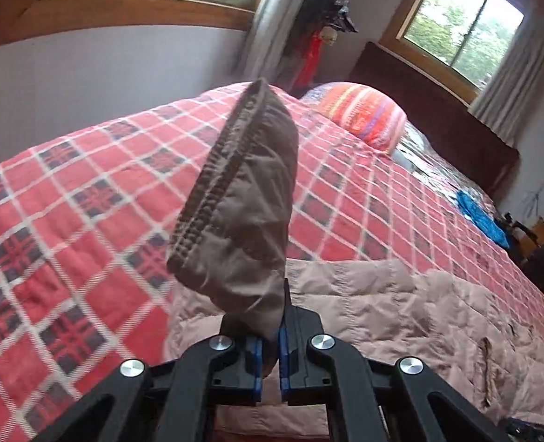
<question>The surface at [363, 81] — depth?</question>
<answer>approx. 224.5 centimetres</answer>
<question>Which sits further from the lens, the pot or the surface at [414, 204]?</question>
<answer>no pot in this image</answer>
